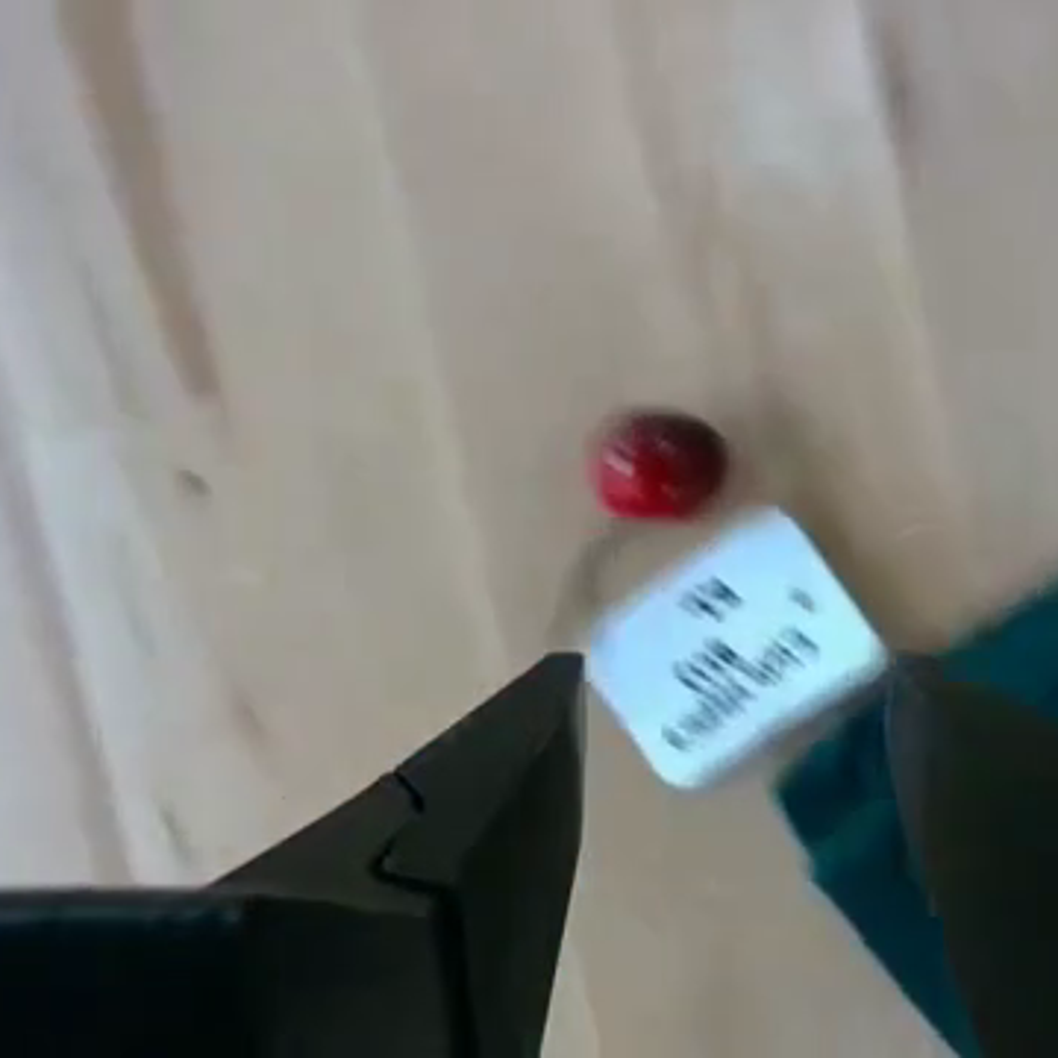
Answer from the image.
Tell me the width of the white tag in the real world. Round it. 0.05 m
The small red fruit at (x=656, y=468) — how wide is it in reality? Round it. 0.02 m
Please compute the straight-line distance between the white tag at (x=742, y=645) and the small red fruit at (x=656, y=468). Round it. 0.04 m
